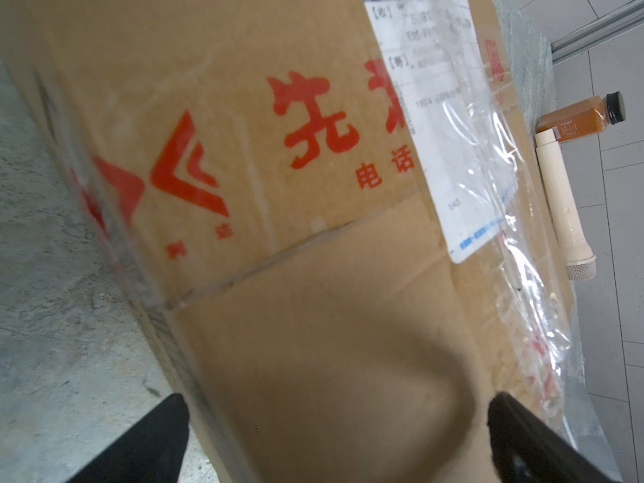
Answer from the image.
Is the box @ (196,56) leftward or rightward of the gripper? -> Left
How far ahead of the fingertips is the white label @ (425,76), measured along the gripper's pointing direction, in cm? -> 5.2cm
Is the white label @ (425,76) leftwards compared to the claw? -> No
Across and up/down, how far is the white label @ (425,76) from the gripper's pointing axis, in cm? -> Right 3.0cm, up 8.4cm
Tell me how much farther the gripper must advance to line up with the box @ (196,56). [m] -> 0.013m
